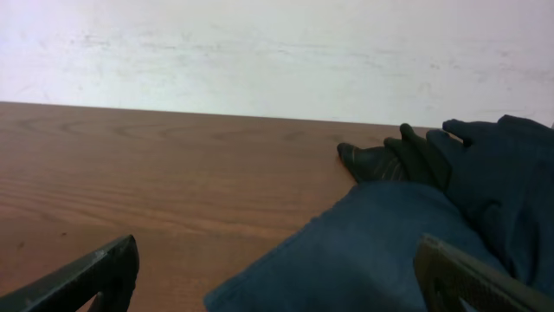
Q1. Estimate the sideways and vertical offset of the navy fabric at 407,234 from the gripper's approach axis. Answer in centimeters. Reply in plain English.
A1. In the end effector's frame, pointing the fingers straight at the navy fabric at 407,234 calls for a shift of 14.2 centimeters to the right and 13.1 centimeters down.

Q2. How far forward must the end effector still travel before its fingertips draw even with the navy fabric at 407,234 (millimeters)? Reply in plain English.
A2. Only counting the approach direction, the navy fabric at 407,234 is forward of the fingertip plane by 167 millimeters.

